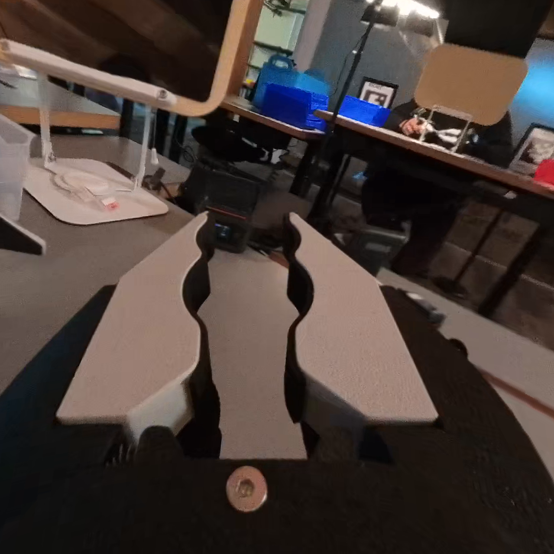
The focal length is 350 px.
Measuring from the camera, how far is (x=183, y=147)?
8.110 feet

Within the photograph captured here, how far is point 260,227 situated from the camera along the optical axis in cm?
58.0

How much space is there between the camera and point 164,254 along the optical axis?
0.104 metres

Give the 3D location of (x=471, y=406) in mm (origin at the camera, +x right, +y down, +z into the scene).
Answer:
(36, 23, 70)

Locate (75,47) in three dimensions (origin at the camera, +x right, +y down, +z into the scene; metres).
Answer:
(-0.255, -0.290, 0.395)

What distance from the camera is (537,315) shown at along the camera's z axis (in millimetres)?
2735

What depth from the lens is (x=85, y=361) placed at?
2.85 inches

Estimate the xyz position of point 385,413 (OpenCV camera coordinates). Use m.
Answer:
(0.019, 0.024, 0.068)

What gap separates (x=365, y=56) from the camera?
11.195 feet

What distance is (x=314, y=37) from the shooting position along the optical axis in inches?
138.01

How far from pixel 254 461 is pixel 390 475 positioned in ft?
0.067

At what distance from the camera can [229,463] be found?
5.5 centimetres

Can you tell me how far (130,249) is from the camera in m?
0.401

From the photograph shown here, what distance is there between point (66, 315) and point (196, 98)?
320 mm

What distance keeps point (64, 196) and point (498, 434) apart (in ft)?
1.721
